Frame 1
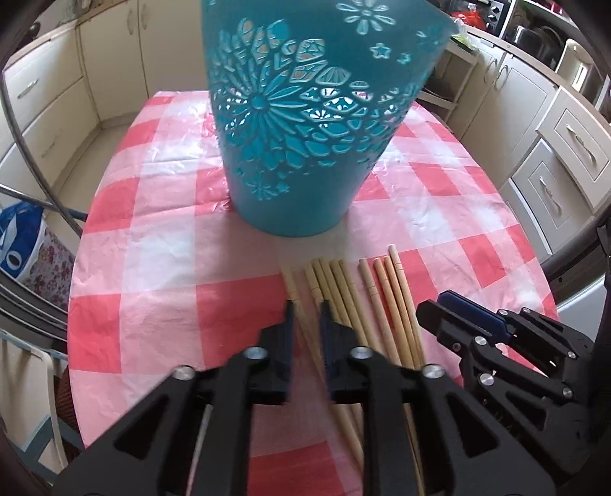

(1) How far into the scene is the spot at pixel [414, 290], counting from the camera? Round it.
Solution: Roughly 0.17 meters.
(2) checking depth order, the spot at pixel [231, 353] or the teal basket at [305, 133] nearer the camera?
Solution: The closer one is the teal basket at [305, 133].
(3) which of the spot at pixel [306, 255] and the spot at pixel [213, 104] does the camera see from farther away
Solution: The spot at pixel [306, 255] sits farther back.
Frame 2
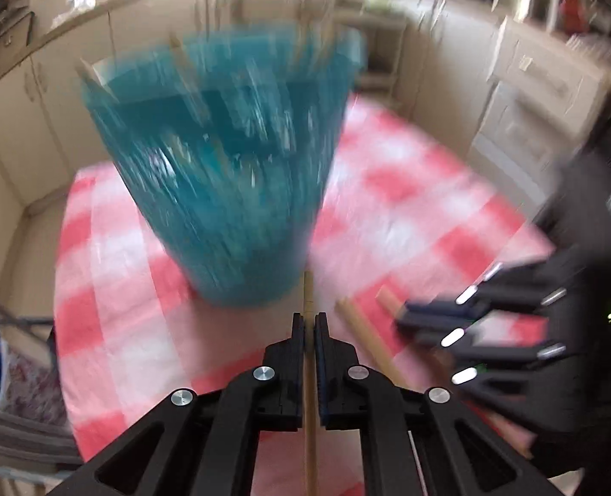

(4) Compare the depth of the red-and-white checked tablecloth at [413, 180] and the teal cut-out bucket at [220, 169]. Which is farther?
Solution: The red-and-white checked tablecloth sits farther back.
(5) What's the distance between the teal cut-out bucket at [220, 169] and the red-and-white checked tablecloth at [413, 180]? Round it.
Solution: 0.28 meters or so.
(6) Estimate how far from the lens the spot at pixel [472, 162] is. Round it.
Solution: That's 0.87 meters.
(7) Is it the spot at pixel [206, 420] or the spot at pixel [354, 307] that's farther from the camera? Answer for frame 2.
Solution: I'd go with the spot at pixel [354, 307].
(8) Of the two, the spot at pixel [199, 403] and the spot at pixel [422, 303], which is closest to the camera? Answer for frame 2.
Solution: I'd say the spot at pixel [199, 403].
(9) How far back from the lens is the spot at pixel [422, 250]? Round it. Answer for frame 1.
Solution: That's 0.20 meters.
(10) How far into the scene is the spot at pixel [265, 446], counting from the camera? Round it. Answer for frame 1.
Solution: The spot at pixel [265, 446] sits about 0.10 meters away.
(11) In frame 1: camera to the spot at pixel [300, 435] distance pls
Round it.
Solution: Roughly 0.11 meters.
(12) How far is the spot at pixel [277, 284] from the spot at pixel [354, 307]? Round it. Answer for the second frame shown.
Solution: Estimated: 0.06 meters.
